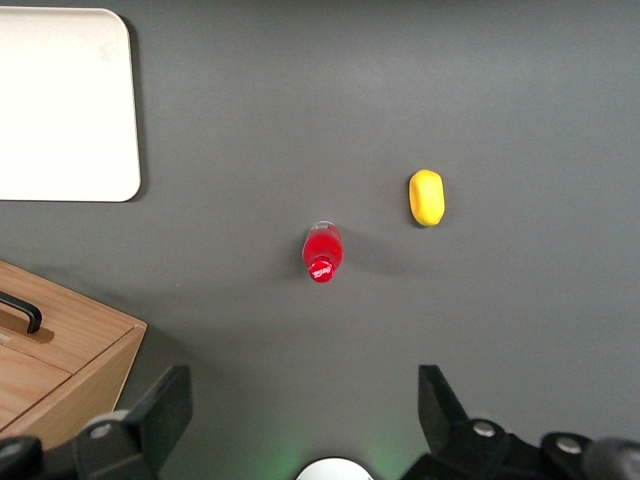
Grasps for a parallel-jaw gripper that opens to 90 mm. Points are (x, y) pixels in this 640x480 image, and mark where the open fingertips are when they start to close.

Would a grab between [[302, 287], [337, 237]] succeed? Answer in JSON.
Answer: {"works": true}

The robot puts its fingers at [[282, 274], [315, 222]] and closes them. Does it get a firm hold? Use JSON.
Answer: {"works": false, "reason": "misses"}

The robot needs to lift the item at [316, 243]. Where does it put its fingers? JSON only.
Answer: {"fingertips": [[294, 251], [348, 271]]}

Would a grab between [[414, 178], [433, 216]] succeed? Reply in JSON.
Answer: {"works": false, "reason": "too_narrow"}

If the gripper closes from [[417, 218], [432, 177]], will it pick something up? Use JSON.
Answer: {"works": false, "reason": "too_narrow"}

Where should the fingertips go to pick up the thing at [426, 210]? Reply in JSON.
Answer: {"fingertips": [[402, 200], [445, 195]]}

